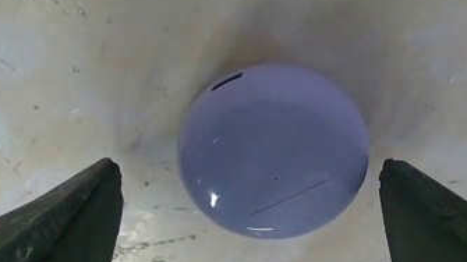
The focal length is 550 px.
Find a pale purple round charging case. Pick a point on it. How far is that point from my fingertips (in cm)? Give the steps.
Where the fingertips would meet: pixel (255, 169), depth ≈ 14.9 cm
Pale purple round charging case: pixel (273, 140), depth ≈ 13.2 cm
Ahead = object depth − fingertip depth = 13.2 − 14.9 = -1.7 cm
Right of the fingertips ≈ 0.5 cm
Down from the fingertips ≈ -0.9 cm
Distance = √(ahead² + right² + down²) = √((-1.7)² + 0.5² + (-0.9)²) = 2.0 cm
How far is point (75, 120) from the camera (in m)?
0.148
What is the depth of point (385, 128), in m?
0.154
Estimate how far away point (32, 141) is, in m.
0.150
